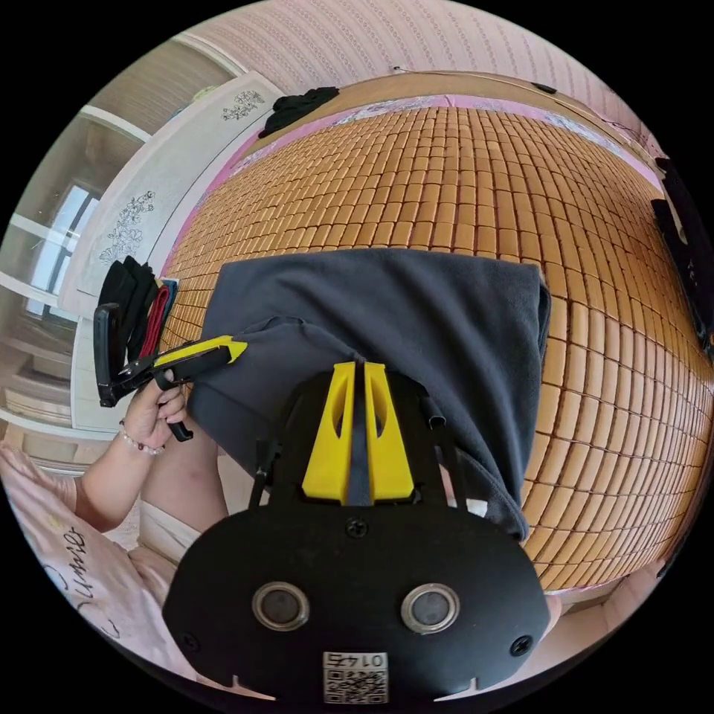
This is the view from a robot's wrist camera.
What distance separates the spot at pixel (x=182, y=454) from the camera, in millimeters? I'd say 305 mm.
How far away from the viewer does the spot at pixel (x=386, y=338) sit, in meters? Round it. Looks like 0.17 m.
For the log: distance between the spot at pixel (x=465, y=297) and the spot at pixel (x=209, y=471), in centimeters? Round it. About 50 cm apart.
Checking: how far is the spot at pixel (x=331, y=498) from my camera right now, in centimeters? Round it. Around 6 cm.
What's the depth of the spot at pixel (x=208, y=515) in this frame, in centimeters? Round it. I'd say 26 cm.
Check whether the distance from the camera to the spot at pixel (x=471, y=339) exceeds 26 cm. No.
